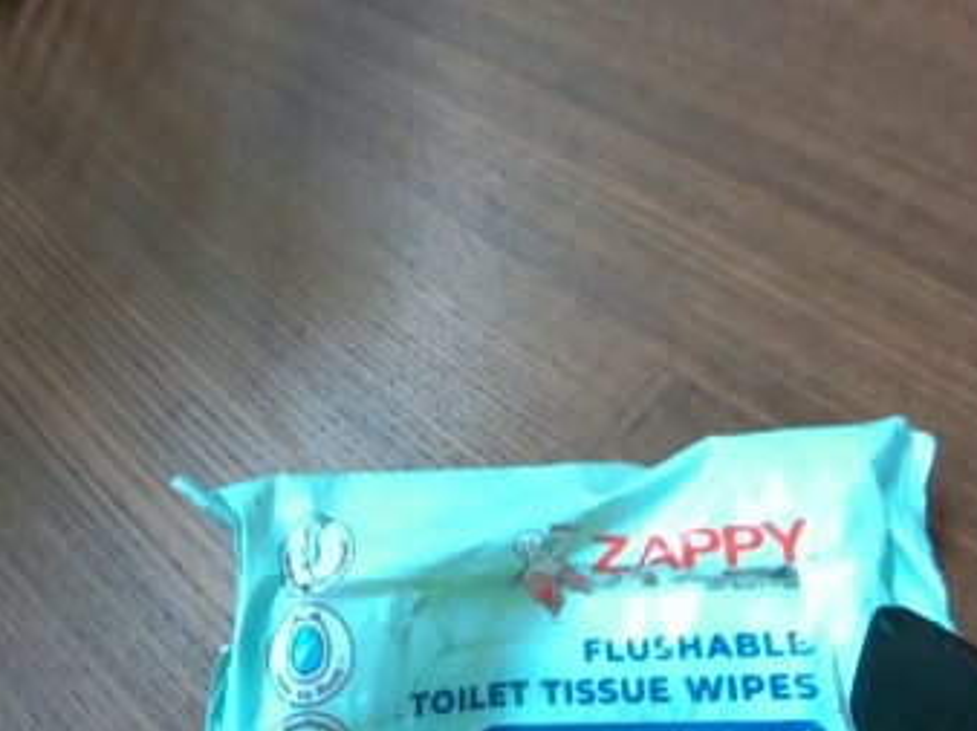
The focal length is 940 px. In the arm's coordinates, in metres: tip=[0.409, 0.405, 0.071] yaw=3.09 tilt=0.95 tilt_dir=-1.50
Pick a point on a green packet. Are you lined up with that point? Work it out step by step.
Green packet: at (544, 645)
Spot straight below the gripper: (466, 711)
Gap right in the picture ≈ 0.013 m
Gap up in the picture ≈ 0.010 m
Picture right, in the arm's axes = (cos(yaw), sin(yaw)) = (cos(3.09), sin(3.09)) = (-0.999, 0.052)
Picture up, in the arm's axes = (-sin(yaw), cos(yaw)) = (-0.052, -0.999)
Move = gap right × picture right + gap up × picture up = 0.013 × (-0.999, 0.052) + 0.010 × (-0.052, -0.999) = (-0.014, -0.009) m
Goal = tip + move = (0.409, 0.405) + (-0.014, -0.009) = (0.395, 0.396) m
Length of the move = √((-0.014)² + (-0.009)²) = 0.017 m
Lined up (within 0.02 m)? 0.017 < 0.02, so yes
